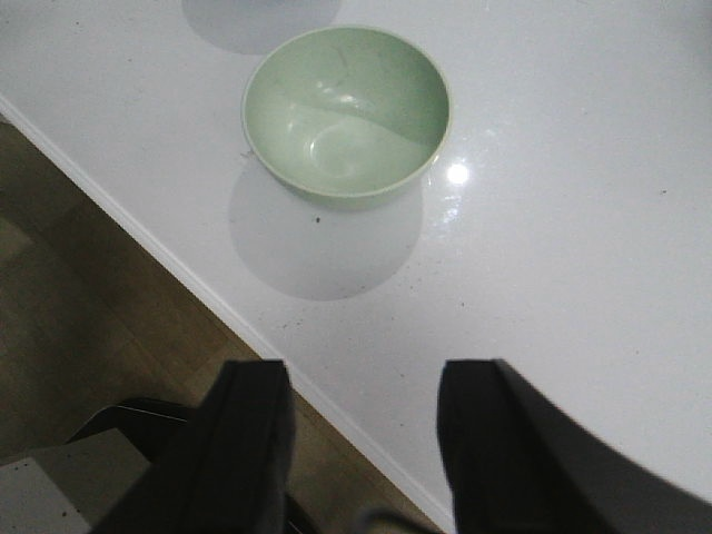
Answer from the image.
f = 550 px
**Estimate how far from the lens the point at 387,307 is. Answer in inches. A rough figure will do. Return JSON.**
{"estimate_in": 14}

**Straight-line distance, the point at 619,264 to the point at 672,395, in inches? A rough figure will do. Return JSON.**
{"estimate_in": 3}

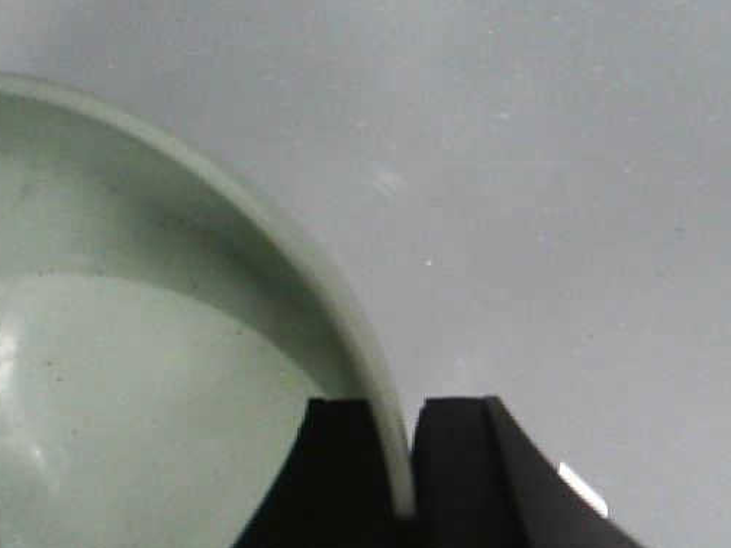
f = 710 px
**Estimate how far from the lens the point at 253,216 is. Answer in inches. A rough figure will do. Return JSON.**
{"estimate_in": 7}

**Straight-line distance, the point at 168,131 to the point at 177,351, in inches? A rough figure will do. Return JSON.**
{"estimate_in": 2}

